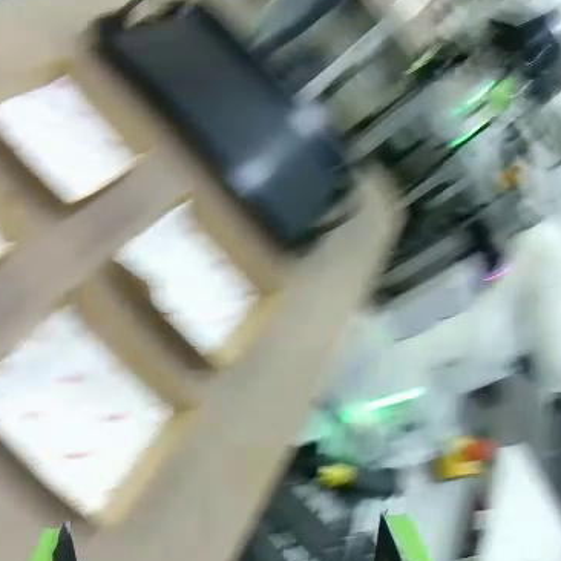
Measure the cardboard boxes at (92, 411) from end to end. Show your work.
Physical span ≈ 14.6 cm
Opposite edges: (24, 339), (152, 475)
Apparent span = √((152 − 24)² + (475 − 339)²) = 187 px
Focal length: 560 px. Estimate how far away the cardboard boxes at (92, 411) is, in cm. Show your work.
Depth = focal length × physical span ÷ apparent span = 560 × 14.6 ÷ 187 = 43.7 cm
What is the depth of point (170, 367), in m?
0.495
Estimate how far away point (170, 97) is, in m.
0.610
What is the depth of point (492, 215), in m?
2.132
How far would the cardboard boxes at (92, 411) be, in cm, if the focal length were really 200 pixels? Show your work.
Depth = focal length × physical span ÷ apparent span = 200 × 14.6 ÷ 187 = 15.6 cm
